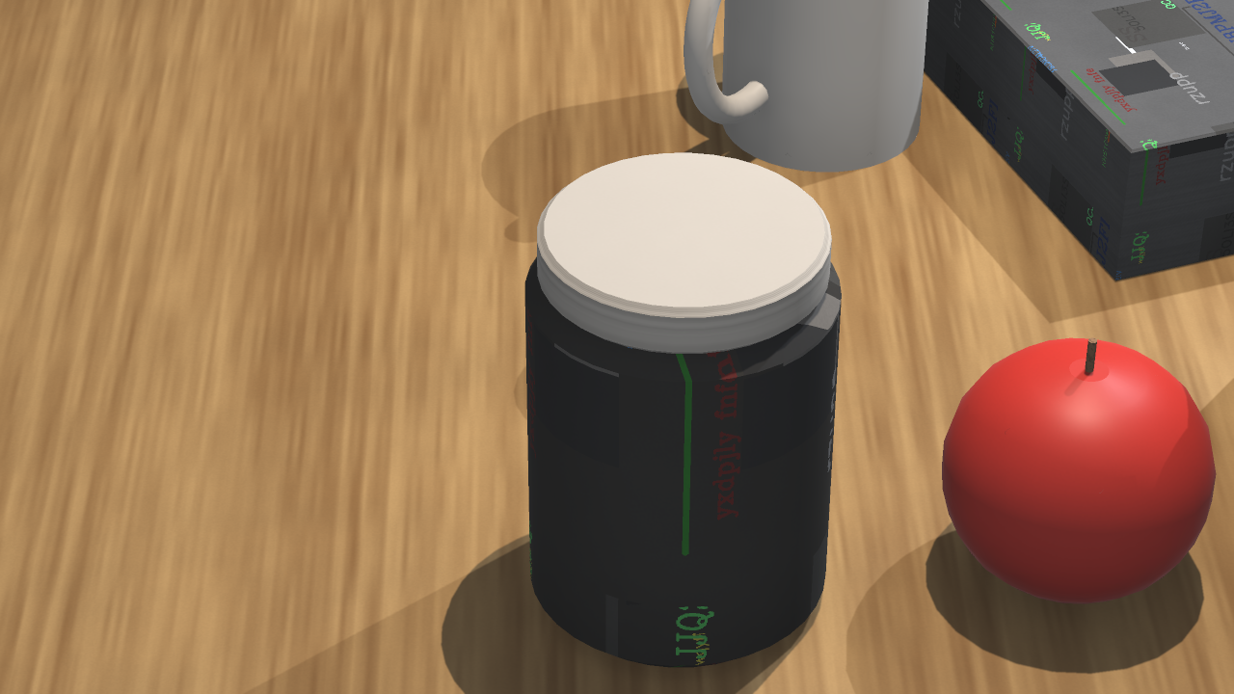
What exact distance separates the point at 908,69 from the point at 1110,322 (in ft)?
0.415

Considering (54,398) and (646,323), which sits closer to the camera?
(646,323)

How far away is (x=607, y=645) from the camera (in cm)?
83.8

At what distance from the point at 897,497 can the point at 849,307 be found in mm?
101

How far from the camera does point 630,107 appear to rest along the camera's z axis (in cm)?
109.3

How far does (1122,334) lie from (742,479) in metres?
0.224

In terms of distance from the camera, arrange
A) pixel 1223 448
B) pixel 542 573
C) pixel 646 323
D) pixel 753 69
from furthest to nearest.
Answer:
pixel 753 69 → pixel 1223 448 → pixel 542 573 → pixel 646 323

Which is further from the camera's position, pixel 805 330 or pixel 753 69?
pixel 753 69

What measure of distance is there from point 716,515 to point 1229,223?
0.929ft

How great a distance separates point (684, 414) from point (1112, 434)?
126 millimetres

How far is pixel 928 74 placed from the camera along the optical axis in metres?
1.110

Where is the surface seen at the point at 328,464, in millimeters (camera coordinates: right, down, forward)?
(-89, 36, 920)

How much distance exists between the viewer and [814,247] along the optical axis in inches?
31.24

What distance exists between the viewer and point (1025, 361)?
0.848 meters

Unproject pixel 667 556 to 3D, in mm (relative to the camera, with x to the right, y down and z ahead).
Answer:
(14, 57, 813)

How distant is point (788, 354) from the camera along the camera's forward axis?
78.6 cm

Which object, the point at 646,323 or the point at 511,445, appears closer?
the point at 646,323

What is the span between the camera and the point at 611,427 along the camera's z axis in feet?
2.600

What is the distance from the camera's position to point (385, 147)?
3.510 ft

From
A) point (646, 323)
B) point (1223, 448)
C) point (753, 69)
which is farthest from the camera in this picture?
point (753, 69)

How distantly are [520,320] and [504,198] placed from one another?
0.246ft

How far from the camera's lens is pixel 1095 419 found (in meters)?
0.826

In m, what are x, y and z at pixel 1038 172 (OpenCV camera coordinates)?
(0.147, -0.061, 1.039)
